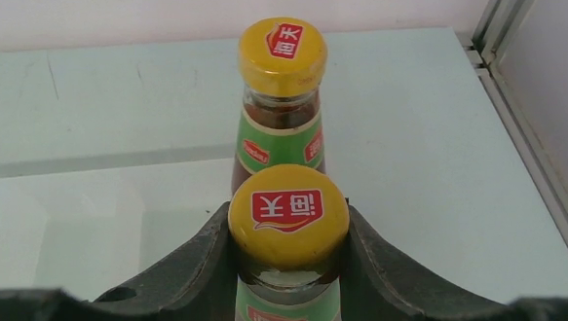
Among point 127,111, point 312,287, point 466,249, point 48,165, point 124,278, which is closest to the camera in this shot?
point 312,287

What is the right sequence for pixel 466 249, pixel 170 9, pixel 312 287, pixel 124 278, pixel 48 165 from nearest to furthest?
pixel 312 287 → pixel 124 278 → pixel 466 249 → pixel 48 165 → pixel 170 9

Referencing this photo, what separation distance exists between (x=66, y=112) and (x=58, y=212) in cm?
11.2

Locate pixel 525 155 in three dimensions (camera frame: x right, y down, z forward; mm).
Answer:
(230, -5, 393)

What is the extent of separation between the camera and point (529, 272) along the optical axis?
0.31m

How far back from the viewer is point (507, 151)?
37.5 cm

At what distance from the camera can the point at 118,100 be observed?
15.69 inches

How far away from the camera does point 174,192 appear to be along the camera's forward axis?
31.8 cm

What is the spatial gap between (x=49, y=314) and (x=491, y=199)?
0.37 m

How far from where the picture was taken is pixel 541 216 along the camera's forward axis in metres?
0.34

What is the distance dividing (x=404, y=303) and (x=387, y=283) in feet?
0.04

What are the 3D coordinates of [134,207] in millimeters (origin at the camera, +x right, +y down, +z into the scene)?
(-116, 37, 329)

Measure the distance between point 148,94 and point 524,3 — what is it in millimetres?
395

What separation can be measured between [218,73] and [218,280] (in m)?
0.35

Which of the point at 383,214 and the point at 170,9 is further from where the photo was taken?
the point at 170,9

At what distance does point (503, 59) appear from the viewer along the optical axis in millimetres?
477

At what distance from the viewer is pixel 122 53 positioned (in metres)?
0.43

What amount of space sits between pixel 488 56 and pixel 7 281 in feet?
1.69

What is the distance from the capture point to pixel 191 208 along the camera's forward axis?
33.2 cm

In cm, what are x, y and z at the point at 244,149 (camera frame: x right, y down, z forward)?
(-1.8, -0.5, 19.2)

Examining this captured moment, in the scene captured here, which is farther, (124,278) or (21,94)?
(21,94)

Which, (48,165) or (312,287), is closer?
(312,287)

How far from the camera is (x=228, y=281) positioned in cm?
10.5
